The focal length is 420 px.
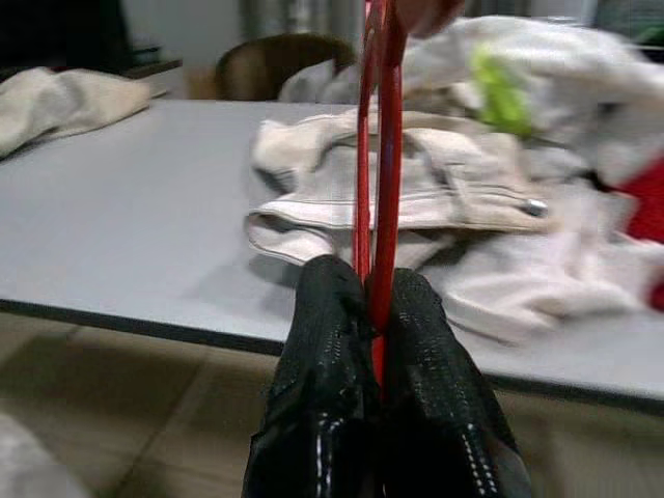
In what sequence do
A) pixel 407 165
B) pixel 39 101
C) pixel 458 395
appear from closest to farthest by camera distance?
pixel 458 395 < pixel 407 165 < pixel 39 101

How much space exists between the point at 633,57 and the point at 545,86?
0.211 ft

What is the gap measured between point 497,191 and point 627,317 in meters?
0.12

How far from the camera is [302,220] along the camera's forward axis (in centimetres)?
32.2

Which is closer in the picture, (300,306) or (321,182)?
(300,306)

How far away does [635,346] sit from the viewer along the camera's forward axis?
0.27m

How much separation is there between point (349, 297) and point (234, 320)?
25.1 centimetres

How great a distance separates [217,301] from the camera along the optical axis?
1.086 ft

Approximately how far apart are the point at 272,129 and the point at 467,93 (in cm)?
25.1

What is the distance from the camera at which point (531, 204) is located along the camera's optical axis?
0.34 meters

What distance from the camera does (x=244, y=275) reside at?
35.9 cm

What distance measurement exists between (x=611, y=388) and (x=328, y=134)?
0.28 meters

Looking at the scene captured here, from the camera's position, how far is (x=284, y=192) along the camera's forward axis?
498mm

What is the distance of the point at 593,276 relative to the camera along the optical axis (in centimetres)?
30.1

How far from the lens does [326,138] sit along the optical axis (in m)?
0.39

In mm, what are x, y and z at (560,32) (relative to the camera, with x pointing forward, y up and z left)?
(384, 193, -210)

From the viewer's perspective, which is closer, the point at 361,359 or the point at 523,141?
the point at 361,359

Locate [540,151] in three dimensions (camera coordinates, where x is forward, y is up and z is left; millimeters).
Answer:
(405, 90, -202)

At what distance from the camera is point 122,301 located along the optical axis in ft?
1.10

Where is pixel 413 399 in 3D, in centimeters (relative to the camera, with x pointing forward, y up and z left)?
(6.1, -2.2, -1.2)

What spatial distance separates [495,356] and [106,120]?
79.1 cm

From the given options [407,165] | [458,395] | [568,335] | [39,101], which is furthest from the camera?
[39,101]
